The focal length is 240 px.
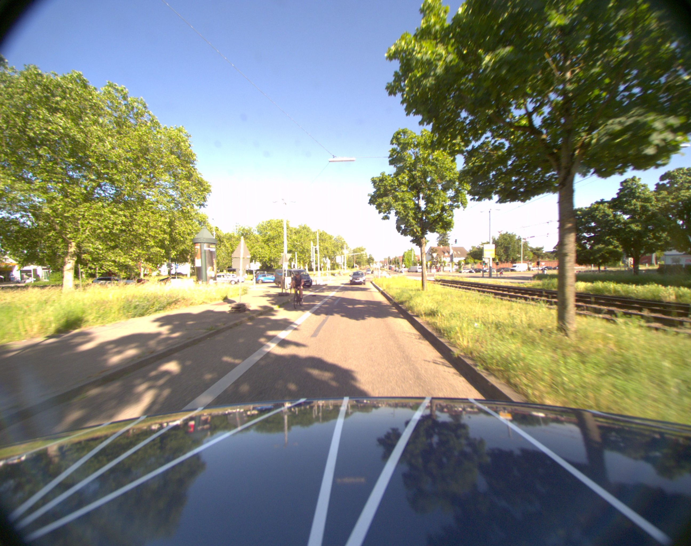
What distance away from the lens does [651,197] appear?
87.3ft

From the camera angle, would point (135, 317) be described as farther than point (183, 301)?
No

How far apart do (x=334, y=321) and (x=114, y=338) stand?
593 cm

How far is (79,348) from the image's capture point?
213 inches

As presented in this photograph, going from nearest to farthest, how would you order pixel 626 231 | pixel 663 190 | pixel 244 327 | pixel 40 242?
pixel 244 327 < pixel 40 242 < pixel 626 231 < pixel 663 190

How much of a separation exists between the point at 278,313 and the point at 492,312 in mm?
8186

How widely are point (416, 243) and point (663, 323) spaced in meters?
9.63

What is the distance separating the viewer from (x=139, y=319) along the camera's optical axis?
830 cm

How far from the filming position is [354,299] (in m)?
14.1

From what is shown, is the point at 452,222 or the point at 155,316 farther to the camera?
the point at 452,222

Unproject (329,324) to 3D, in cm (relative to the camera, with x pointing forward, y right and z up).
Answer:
(787, -58, -158)

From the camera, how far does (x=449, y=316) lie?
743 cm

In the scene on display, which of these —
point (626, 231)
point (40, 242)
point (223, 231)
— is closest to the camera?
point (40, 242)

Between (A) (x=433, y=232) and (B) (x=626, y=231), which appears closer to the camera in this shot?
(A) (x=433, y=232)

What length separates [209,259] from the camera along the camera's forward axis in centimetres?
1940

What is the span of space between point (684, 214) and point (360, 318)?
4479 centimetres

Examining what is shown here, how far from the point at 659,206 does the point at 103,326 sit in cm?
4669

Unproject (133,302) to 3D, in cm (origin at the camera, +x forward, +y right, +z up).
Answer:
(846, -743, -94)

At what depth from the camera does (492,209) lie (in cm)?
4618

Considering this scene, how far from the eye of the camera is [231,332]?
288 inches

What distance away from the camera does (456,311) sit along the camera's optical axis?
8.20 m

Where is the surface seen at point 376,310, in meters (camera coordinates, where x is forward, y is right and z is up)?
(10.13, 1.24, -1.46)

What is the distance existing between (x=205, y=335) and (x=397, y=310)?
6.74 meters
